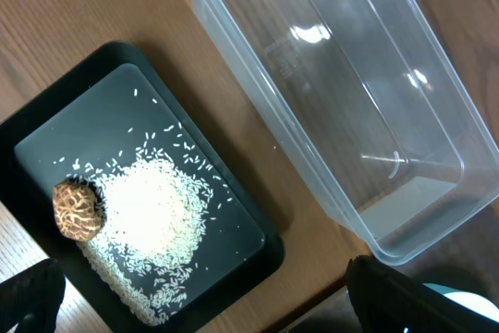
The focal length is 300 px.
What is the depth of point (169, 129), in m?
0.318
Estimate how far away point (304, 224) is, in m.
0.339
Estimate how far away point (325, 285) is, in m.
0.345
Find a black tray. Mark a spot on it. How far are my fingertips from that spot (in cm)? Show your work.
Where the fingertips would meet: at (203, 273), depth ≈ 9.5 cm
Black tray: at (41, 135), depth ≈ 31.2 cm
Forward = object depth − fingertip depth = 31.2 − 9.5 = 21.7 cm
Right of the fingertips ≈ -17.2 cm
Down from the fingertips ≈ -6.7 cm
Total distance = √(forward² + right² + down²) = √(21.7² + (-17.2)² + (-6.7)²) = 28.5 cm
